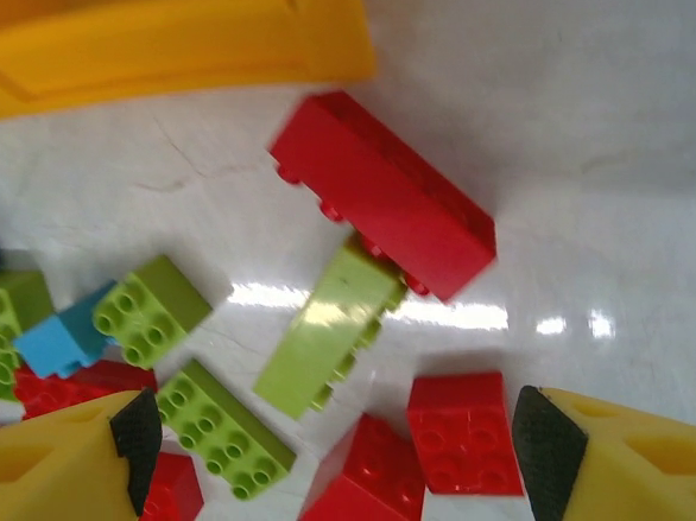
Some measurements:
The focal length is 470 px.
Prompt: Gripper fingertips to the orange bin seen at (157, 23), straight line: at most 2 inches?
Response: No.

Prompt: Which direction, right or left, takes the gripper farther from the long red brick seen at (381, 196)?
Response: Left.

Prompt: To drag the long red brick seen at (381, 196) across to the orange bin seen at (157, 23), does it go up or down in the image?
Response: Up.

